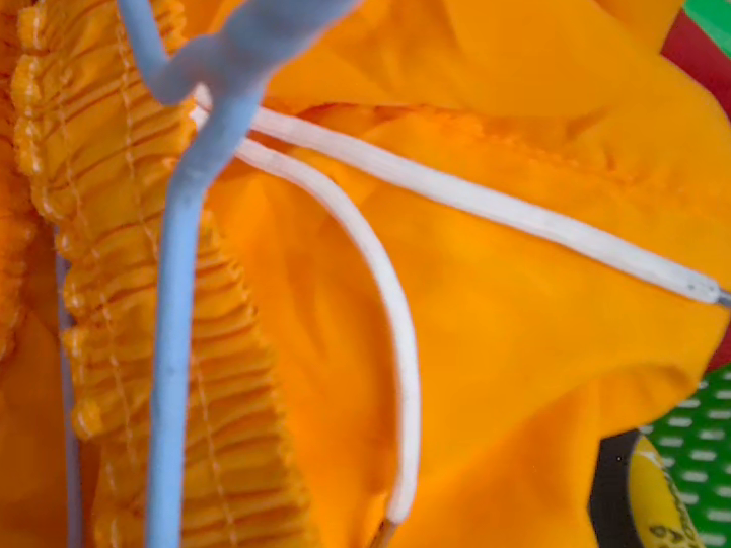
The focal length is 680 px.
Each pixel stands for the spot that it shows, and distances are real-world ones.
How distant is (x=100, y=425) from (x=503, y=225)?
93 mm

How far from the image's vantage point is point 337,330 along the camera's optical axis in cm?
14.6

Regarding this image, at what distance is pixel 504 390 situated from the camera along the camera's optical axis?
0.159 meters

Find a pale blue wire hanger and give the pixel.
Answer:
(173, 301)

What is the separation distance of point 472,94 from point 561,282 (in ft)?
0.136

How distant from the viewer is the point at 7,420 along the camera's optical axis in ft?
0.430

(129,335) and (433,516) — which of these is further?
(433,516)

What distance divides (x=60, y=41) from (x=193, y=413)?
7.1 cm

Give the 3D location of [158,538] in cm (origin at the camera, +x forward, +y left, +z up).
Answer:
(8.2, 2.5, -2.9)

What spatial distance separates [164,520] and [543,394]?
99mm

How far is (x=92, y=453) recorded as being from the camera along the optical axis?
0.122 metres

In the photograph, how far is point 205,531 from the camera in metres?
0.099

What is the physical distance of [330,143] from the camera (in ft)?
0.491

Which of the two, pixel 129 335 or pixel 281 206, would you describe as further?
pixel 281 206

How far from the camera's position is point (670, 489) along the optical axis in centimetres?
22.0

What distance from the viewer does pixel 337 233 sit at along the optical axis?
148 mm

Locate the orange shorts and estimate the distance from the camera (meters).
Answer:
[383, 301], 0.144 meters

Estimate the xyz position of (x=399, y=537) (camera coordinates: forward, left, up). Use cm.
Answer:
(15.3, -0.4, -4.8)
